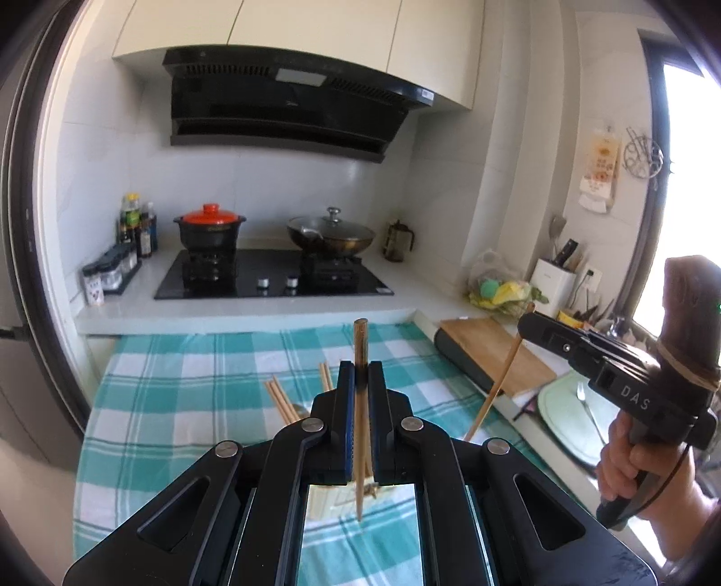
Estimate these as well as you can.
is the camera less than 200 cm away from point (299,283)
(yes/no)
Yes.

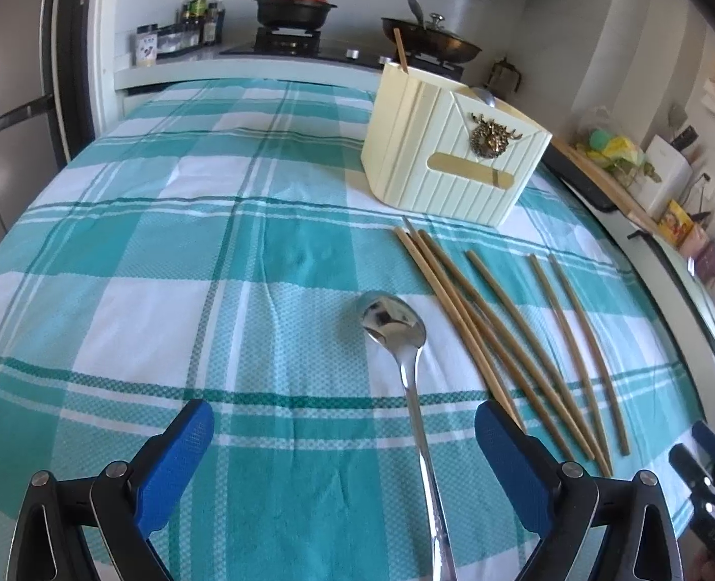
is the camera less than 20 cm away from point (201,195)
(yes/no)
No.

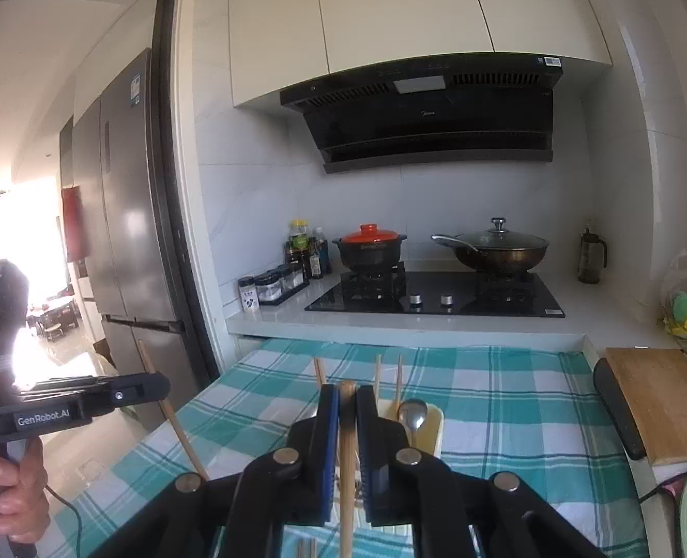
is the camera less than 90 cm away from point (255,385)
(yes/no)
Yes.

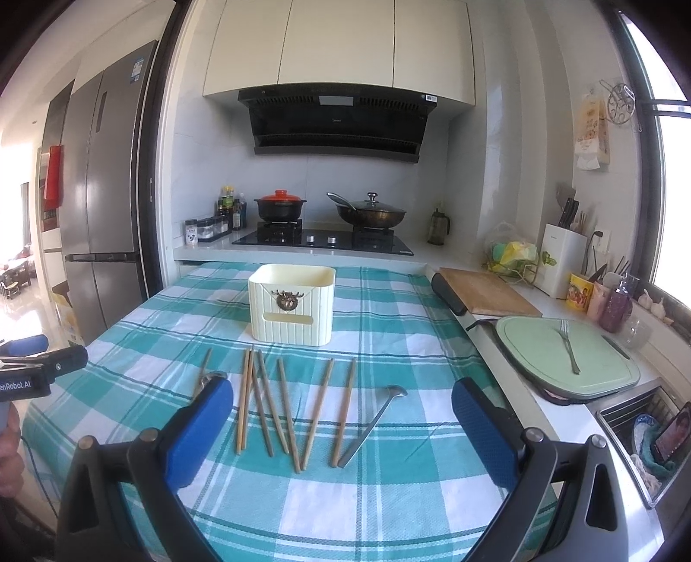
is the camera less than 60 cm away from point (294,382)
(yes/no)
Yes.

